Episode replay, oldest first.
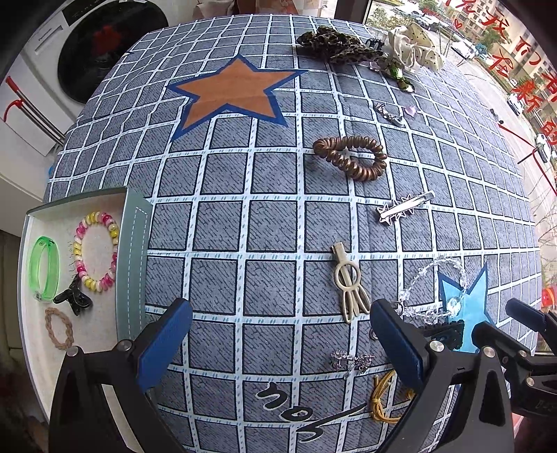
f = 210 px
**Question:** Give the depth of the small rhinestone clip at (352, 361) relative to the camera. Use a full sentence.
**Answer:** The estimated depth of the small rhinestone clip at (352, 361) from the camera is 13 cm.

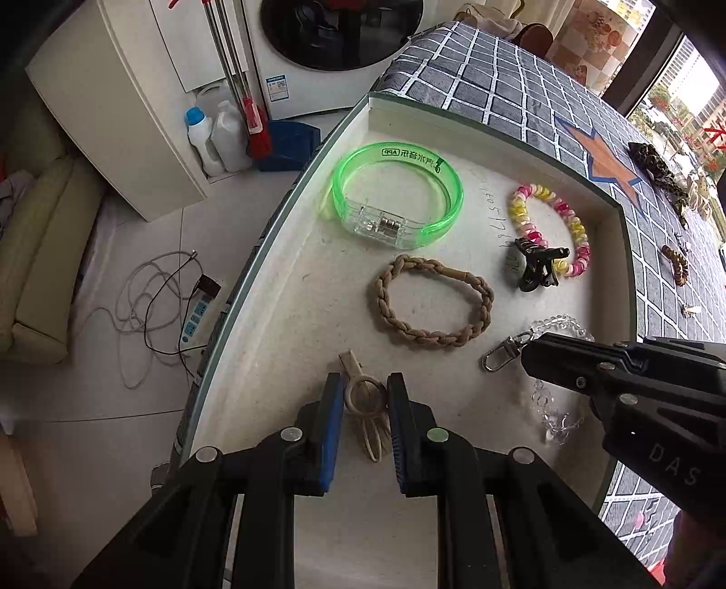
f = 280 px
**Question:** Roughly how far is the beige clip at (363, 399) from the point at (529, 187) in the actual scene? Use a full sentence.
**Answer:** The distance separating the beige clip at (363, 399) and the point at (529, 187) is roughly 18 cm.

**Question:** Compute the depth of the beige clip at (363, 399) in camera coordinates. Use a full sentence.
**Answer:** Looking through the camera, the beige clip at (363, 399) is about 13 cm away.

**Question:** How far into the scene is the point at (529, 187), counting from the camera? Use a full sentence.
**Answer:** The photo places the point at (529, 187) at a depth of 16 cm.

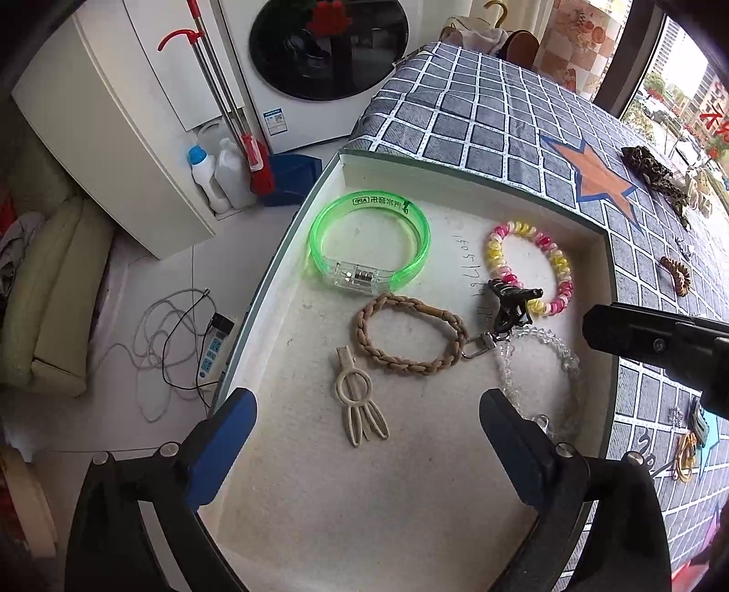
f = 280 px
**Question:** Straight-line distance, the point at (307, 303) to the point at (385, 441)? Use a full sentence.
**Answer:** Between the point at (307, 303) and the point at (385, 441), the distance is 9 cm.

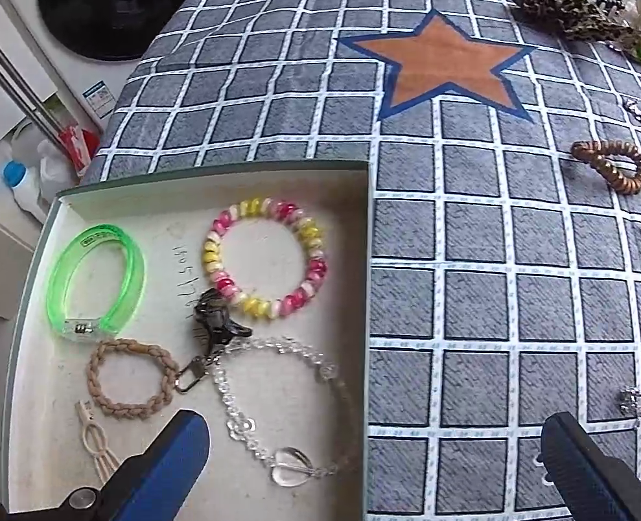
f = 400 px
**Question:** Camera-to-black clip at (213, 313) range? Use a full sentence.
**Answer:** The camera's distance to the black clip at (213, 313) comes out to 19 cm.

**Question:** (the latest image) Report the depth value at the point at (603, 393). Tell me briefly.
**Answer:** The point at (603, 393) sits 16 cm from the camera.

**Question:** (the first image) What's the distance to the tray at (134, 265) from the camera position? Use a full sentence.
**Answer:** The photo places the tray at (134, 265) at a depth of 12 cm.

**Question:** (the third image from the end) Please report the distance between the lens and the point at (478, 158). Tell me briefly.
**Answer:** The depth at the point at (478, 158) is 17 cm.

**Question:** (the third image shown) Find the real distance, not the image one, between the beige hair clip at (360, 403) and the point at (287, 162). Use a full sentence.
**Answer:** The straight-line distance between the beige hair clip at (360, 403) and the point at (287, 162) is 100 cm.

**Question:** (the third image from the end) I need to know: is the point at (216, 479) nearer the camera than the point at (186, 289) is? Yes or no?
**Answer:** Yes.

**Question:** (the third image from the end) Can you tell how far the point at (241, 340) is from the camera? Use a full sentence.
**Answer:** From the lens, the point at (241, 340) is about 12 cm away.

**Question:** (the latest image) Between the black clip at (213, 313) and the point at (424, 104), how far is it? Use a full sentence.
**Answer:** The estimated distance from the black clip at (213, 313) to the point at (424, 104) is 19 cm.

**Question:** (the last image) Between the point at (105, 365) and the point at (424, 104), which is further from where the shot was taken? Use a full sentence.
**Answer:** Between the point at (105, 365) and the point at (424, 104), the one that lies farther from the camera is the point at (424, 104).

